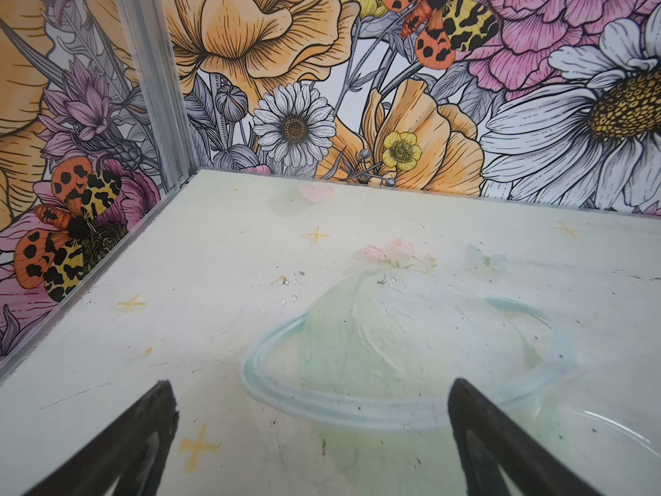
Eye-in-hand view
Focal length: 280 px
the spot at (399, 452) camera distance: 0.183 meters
camera range gap the spot at (43, 368) over the spot at (129, 476): 0.120 meters
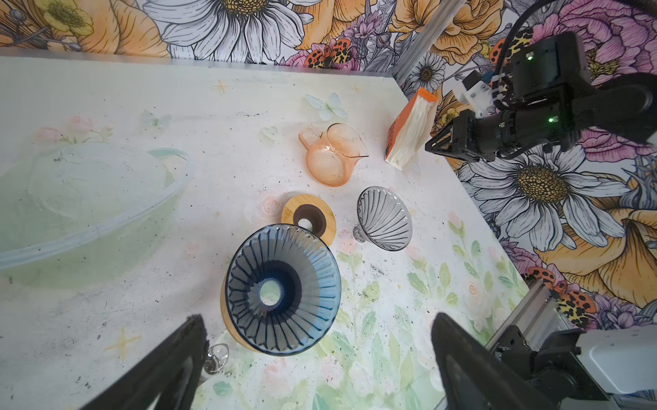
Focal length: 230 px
the spot at (135, 358) camera distance: 0.261 meters
camera range gap the spot at (426, 210) over the spot at (97, 389): 0.324 meters
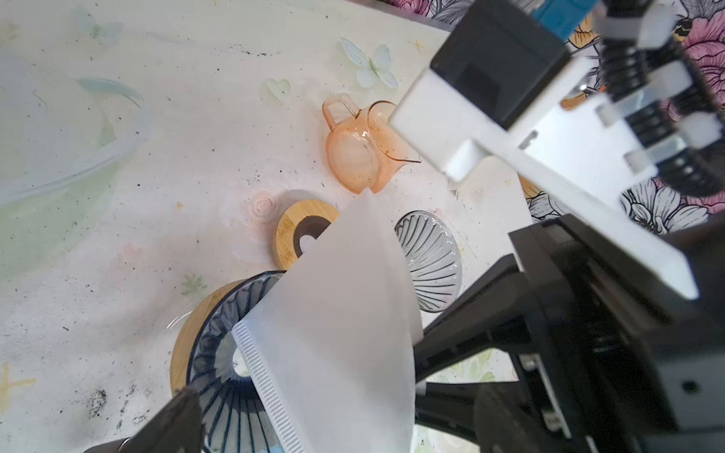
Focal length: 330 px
the spot at (508, 297) camera distance: 0.111 meters
camera range gap the spot at (61, 28) over the spot at (652, 390): 0.218 meters
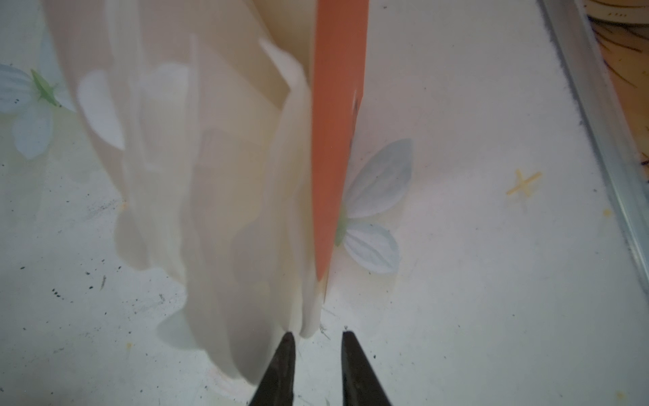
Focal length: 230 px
the spot at (72, 163) camera distance: 0.175 meters
